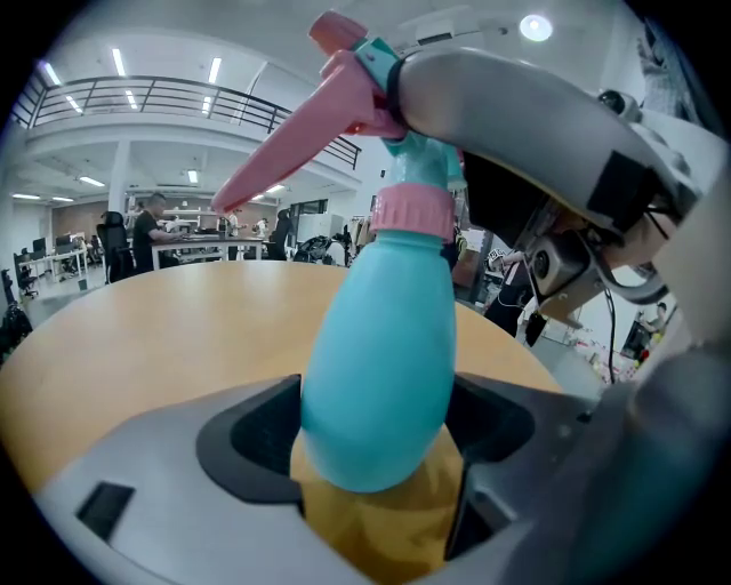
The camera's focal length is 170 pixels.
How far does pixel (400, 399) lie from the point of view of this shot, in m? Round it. 0.05m
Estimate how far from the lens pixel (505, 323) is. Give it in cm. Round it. 115cm
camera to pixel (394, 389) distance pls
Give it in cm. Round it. 5cm
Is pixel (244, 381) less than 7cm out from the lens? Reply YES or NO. NO
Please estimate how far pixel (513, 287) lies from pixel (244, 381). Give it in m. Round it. 1.59m
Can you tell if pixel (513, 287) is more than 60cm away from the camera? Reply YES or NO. YES
